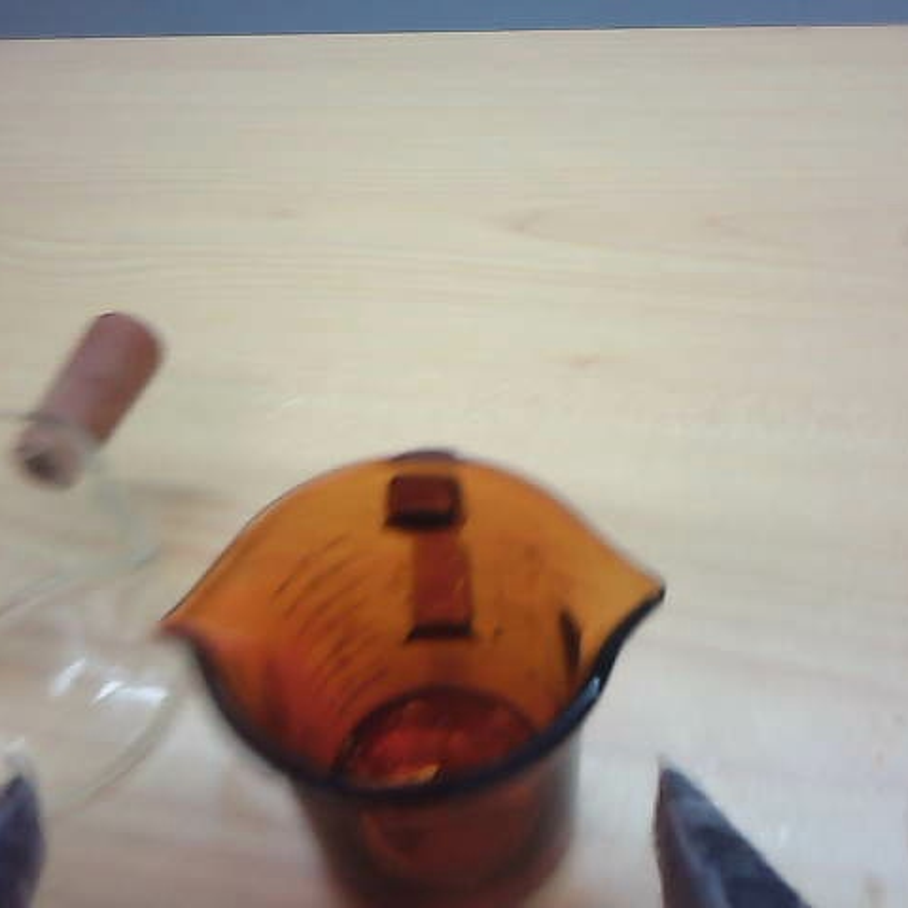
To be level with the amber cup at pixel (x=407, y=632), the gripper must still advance 2.4 inches.
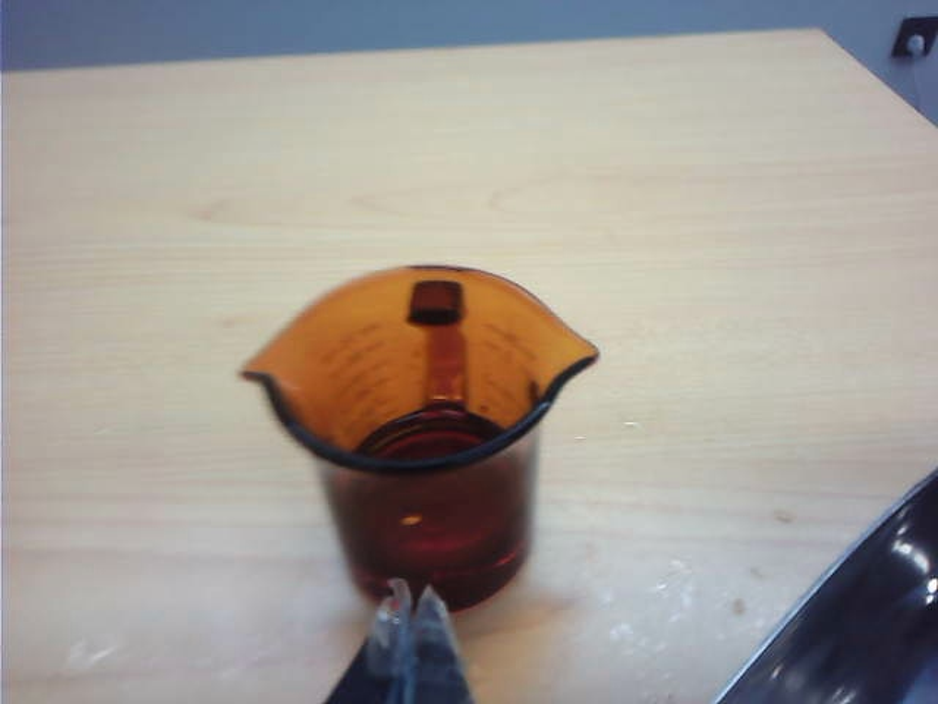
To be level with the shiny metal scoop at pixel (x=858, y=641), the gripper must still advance 0.5 inches.
